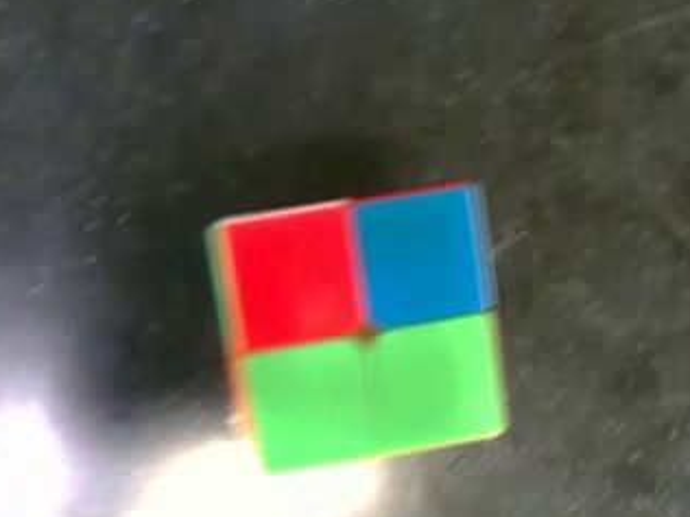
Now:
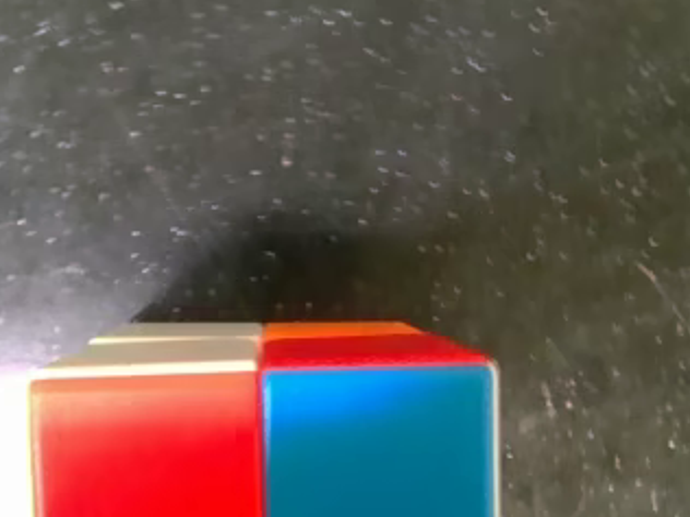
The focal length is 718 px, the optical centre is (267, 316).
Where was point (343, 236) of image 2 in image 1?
[361, 141]
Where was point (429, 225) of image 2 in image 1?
[416, 127]
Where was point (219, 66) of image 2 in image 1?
[263, 34]
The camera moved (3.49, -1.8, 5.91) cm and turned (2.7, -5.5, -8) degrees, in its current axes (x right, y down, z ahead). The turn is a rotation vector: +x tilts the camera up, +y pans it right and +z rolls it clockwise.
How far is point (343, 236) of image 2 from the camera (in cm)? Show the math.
Same point in image 1: (361, 141)
Lens distortion: small
With the camera's turn undone = (361, 141) rotated by (-2.7, 5.5, 8) degrees = (452, 193)
Parallax in x = 452 - 343 = 109 px
Pixels from centre = 452 - 267 = 185 px
Depth = (focal length * move right - pixels from centre * move ahead) / parallax = (718 * 3.49 - 185 * 5.91) / 109 = (2505.82 - 1093.35) / 109 = 1412.47 / 109 = 13.0 cm
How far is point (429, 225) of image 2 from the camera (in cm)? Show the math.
Same point in image 1: (416, 127)
Lens distortion: small
With the camera's turn undone = (416, 127) rotated by (-2.7, 5.5, 8) degrees = (511, 186)
Parallax in x = 511 - 429 = 82 px
Pixels from centre = 511 - 267 = 244 px
Depth = (focal length * move right - pixels from centre * move ahead) / parallax = (718 * 3.49 - 244 * 5.91) / 82 = (2505.82 - 1442.04) / 82 = 1063.78 / 82 = 13.0 cm
